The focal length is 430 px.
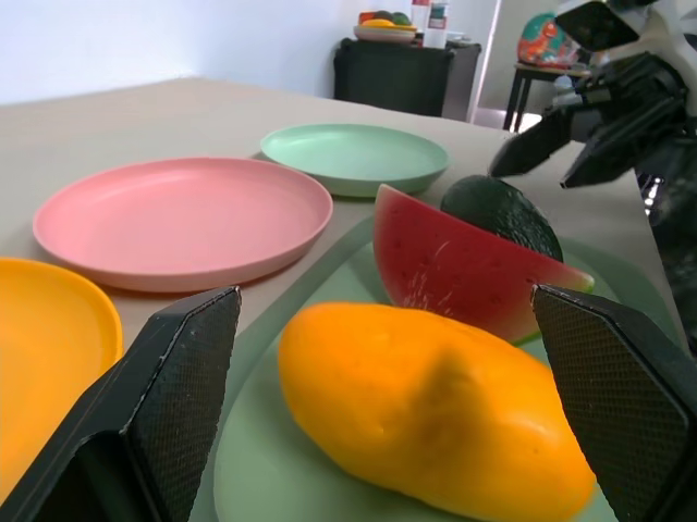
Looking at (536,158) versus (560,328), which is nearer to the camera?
(560,328)

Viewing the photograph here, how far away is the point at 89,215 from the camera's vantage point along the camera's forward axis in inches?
12.11

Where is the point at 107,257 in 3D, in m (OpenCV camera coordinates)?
(-0.149, -0.004, 0.262)

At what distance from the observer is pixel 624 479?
0.224 feet

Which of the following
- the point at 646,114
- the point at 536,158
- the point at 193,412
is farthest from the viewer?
the point at 536,158

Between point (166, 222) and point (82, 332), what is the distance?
0.427ft

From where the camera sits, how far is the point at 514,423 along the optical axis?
11.2 centimetres

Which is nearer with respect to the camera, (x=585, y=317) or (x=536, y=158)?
(x=585, y=317)

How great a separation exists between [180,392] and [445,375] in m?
0.08

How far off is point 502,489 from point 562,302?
5.6 cm

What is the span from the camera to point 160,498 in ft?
0.20

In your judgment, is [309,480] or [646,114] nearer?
[309,480]

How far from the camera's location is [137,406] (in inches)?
2.27

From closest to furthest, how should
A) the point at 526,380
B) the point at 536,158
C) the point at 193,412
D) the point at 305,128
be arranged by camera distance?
the point at 193,412
the point at 526,380
the point at 536,158
the point at 305,128

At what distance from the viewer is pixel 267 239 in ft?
0.96

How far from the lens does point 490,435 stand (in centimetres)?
11.1

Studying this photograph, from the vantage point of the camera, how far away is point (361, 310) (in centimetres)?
14.9

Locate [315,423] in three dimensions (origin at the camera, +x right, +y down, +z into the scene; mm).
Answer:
(-10, 49, 131)

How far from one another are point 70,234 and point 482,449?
11.32 inches

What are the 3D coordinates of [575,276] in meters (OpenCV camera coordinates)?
(0.090, 0.005, 0.169)

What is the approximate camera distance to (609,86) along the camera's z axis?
24.5 centimetres

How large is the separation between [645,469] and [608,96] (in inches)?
9.88

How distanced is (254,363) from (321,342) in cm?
7.0
